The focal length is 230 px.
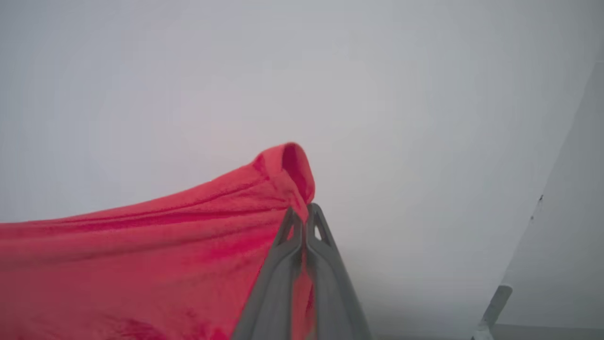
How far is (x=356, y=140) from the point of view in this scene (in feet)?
0.897

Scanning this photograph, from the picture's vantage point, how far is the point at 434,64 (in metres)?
0.287

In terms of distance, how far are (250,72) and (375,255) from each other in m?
0.321

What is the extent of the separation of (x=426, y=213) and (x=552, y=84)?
235mm

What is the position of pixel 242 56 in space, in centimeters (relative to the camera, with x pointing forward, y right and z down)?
(25.6, -6.5, -12.4)

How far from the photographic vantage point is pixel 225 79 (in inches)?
10.33

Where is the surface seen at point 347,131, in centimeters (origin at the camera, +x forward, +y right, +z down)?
(27.2, 5.4, -4.3)

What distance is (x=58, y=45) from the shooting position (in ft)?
0.911

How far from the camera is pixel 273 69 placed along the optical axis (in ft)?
0.849

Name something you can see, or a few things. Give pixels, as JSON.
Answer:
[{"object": "garment", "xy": [142, 255]}]

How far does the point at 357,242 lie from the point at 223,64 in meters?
0.296

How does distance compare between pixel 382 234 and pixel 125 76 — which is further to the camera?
pixel 382 234

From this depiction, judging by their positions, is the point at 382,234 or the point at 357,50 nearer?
the point at 357,50

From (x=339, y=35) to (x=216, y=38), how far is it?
0.136m

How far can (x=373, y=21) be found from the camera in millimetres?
274

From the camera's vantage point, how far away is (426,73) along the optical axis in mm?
292

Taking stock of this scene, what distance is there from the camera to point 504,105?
0.992 ft
